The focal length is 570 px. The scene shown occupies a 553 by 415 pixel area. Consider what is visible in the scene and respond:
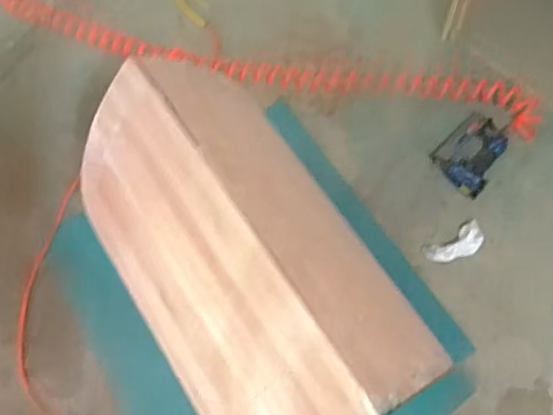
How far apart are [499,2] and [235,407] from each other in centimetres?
137.4

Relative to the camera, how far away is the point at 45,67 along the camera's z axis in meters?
1.78

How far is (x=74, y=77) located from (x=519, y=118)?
1328 millimetres

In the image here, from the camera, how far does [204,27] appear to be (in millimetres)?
1829

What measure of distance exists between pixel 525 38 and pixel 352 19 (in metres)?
0.51

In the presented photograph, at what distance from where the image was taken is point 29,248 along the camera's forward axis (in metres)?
1.57

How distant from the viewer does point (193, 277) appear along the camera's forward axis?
40.50 inches

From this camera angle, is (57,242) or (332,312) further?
(57,242)

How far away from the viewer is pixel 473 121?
1642 millimetres

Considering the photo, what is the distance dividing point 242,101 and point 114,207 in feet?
1.19

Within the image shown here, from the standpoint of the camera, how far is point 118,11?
1830 millimetres

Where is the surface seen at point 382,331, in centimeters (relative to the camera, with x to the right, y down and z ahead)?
(18.1, 21.1, 96.3)

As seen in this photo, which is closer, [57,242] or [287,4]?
[57,242]

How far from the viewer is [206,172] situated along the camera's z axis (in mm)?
983

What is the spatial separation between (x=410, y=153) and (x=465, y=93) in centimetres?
22.2

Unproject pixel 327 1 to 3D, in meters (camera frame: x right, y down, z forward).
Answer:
(0.159, -0.643, 1.834)

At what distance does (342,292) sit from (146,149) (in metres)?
0.44

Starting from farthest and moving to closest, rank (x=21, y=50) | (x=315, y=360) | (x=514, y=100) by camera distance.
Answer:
(x=21, y=50) → (x=514, y=100) → (x=315, y=360)

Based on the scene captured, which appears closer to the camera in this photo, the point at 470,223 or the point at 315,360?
the point at 315,360

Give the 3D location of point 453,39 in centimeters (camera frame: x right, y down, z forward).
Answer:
(51.6, -48.5, 169.9)

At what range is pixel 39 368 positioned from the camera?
1437 millimetres

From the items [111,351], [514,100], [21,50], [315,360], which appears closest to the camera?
[315,360]

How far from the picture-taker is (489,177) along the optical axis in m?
1.60
